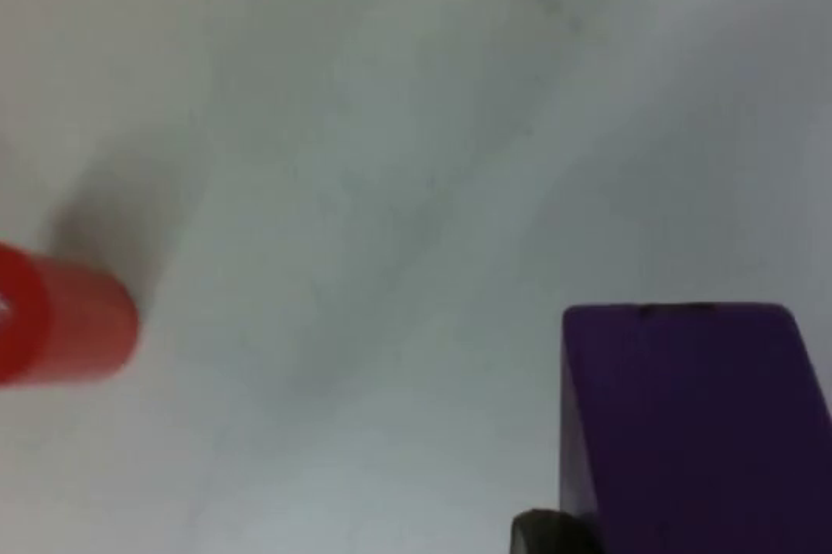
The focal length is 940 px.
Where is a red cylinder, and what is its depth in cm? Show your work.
Position in the image: (5, 316)
Edges: (24, 253), (24, 383)
Size in pixels = 383 - 253 = 130 px
Real size ≈ 2.7 cm
Distance = focal length · real size / size in pixels = 940 · 2.7 / 130 = 19.5 cm
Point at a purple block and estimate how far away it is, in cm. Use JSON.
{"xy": [696, 449], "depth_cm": 11.1}
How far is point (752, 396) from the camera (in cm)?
11.5
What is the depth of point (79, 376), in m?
0.23
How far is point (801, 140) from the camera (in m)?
0.24
